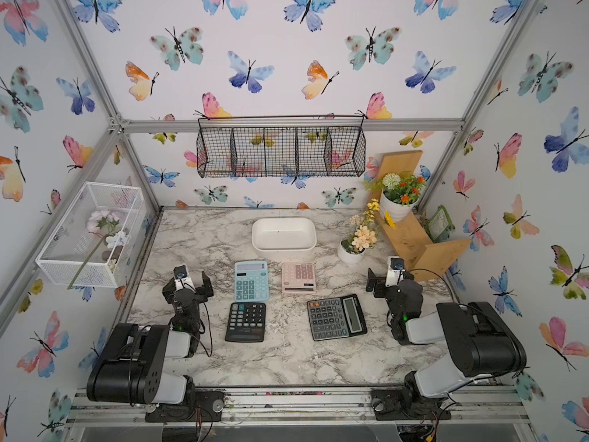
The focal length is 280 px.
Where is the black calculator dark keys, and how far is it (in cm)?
(245, 322), 88.1 cm
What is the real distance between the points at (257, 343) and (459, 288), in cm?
77.0
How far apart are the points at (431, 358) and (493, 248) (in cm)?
39.2
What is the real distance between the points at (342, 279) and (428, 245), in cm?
30.8
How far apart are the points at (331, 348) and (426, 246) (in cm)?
42.1
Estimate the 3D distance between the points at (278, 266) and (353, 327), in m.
0.339
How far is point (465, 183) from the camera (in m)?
0.987
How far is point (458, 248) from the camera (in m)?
0.857
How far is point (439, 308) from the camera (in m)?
0.536
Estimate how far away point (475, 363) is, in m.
0.451
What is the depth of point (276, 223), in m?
1.097
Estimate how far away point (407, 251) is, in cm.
99.9
